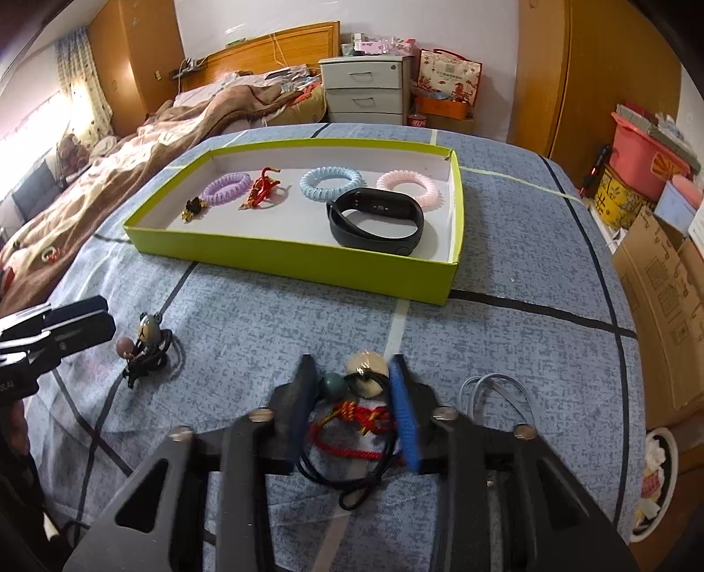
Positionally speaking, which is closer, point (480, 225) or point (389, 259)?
point (389, 259)

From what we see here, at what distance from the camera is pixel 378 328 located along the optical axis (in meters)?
0.138

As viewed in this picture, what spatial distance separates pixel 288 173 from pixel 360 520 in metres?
0.278

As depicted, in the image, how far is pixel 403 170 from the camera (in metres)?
0.227

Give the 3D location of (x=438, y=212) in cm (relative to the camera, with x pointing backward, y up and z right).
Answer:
(-19.1, 6.3, 6.6)

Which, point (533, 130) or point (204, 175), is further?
point (533, 130)

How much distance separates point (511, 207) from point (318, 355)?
19.6 centimetres

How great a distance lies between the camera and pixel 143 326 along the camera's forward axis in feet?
0.435

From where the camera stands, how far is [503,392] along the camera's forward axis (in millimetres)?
109

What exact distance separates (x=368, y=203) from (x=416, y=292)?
0.263ft

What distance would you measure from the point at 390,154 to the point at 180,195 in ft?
0.732

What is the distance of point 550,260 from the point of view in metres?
0.155

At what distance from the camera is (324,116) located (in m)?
1.169

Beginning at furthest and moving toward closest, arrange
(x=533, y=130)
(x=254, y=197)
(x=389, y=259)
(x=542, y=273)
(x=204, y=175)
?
(x=533, y=130) → (x=204, y=175) → (x=254, y=197) → (x=542, y=273) → (x=389, y=259)

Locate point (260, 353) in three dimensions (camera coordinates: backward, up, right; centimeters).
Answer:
(-13.4, -3.0, -4.6)

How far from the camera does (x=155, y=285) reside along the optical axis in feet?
0.567

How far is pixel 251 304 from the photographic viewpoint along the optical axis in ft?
0.501

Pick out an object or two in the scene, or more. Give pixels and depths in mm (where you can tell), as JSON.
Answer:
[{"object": "yellow-green tray", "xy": [291, 260], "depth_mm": 145}, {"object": "red cord necklace", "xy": [361, 418]}, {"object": "bear charm", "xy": [148, 343], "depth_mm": 129}, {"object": "black wristband", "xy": [374, 218], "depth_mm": 190}]
